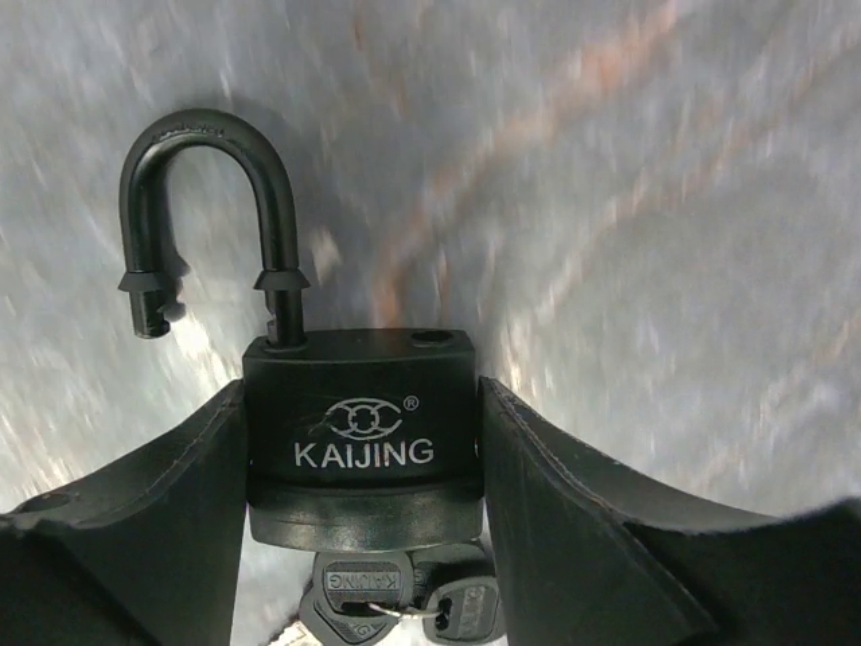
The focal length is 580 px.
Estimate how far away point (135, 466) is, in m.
0.090
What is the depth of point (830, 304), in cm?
14.7
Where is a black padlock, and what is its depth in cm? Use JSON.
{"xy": [362, 403], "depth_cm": 13.0}
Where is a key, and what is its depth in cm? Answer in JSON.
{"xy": [358, 579], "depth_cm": 15.7}
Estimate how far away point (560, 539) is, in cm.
8.5
